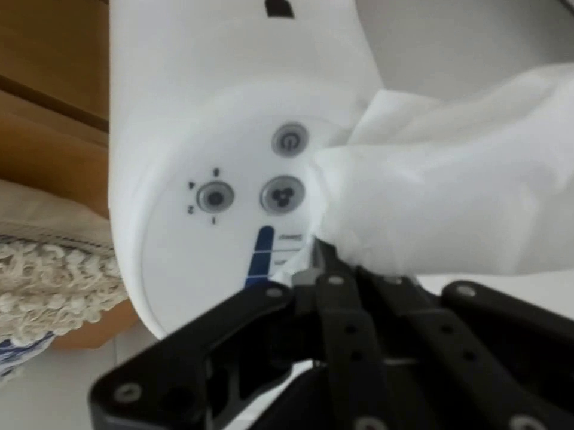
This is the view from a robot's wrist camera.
In camera coordinates, the spot at column 400, row 369 has a depth of 3.8in.
In camera coordinates, the spot at column 187, row 233 has a depth of 6.5in.
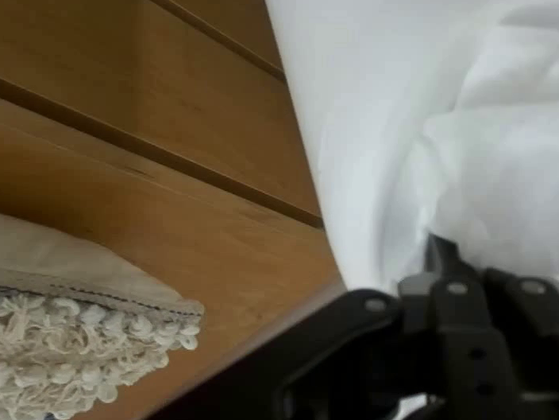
In camera coordinates, the spot at column 481, row 103 has a depth of 6.3in.
In camera coordinates, the spot at column 36, row 275 has a depth of 15.0in.
